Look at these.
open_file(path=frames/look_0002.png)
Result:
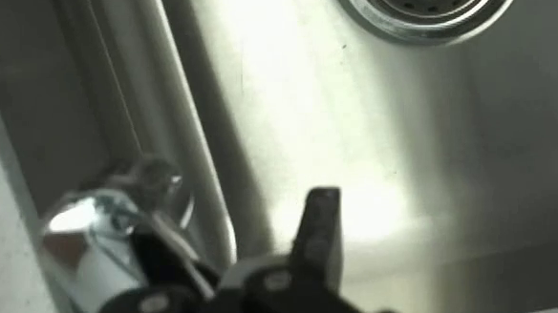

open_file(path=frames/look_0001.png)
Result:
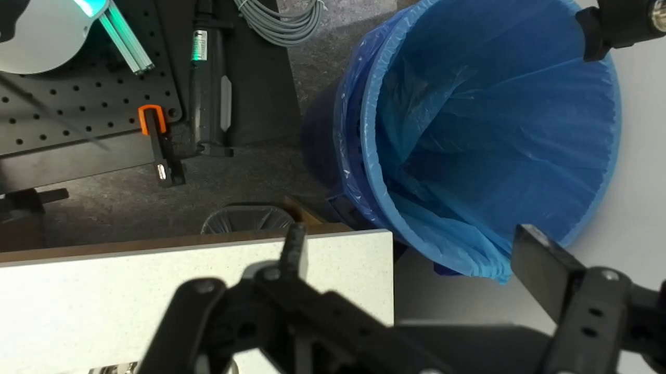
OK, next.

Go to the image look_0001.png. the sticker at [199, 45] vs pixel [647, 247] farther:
Pixel [647, 247]
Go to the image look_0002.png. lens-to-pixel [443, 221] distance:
42.8 centimetres
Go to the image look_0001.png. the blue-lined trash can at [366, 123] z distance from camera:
64.6 centimetres
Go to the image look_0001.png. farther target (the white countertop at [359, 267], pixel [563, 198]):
Pixel [563, 198]
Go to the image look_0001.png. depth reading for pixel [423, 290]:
117.0 centimetres
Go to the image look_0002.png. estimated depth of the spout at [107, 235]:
15.1 centimetres
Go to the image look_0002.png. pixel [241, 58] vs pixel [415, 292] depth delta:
5.8 centimetres
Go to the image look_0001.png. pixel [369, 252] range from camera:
61.4 centimetres
